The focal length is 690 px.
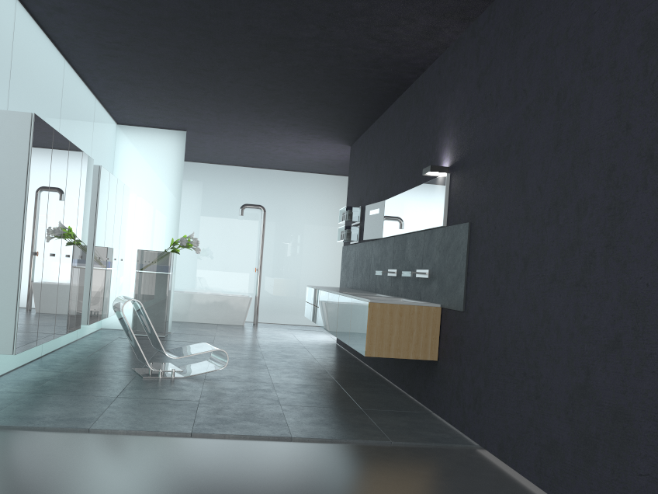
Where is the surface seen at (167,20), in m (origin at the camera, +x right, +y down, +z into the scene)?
(-1.67, -2.33, 7.14)

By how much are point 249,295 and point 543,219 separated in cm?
1255

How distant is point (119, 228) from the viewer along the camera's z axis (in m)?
11.4

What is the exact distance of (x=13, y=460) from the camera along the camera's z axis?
429cm

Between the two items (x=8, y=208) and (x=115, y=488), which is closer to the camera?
(x=115, y=488)

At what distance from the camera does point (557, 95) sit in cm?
471

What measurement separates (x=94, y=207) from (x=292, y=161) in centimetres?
676

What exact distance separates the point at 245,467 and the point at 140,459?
699 millimetres

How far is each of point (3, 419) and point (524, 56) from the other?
4887 mm

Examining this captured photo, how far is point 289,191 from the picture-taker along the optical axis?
55.7 feet

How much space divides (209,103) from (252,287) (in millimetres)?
6922

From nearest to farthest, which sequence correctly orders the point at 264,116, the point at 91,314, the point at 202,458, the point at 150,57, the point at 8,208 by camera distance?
the point at 202,458, the point at 8,208, the point at 150,57, the point at 91,314, the point at 264,116

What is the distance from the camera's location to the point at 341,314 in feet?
27.2

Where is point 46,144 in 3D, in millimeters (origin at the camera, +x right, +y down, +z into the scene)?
(-2775, -1010, 6767)

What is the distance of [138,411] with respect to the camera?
590 cm

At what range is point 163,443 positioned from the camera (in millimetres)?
4986

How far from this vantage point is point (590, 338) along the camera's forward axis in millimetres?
4016

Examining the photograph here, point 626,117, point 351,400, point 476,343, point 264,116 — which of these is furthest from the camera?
point 264,116

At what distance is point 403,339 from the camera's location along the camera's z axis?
6.75 metres

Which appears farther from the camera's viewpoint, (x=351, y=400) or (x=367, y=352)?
(x=351, y=400)

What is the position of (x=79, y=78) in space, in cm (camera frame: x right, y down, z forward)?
(-347, -233, 959)

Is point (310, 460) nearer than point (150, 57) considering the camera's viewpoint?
Yes

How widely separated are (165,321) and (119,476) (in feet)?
26.1
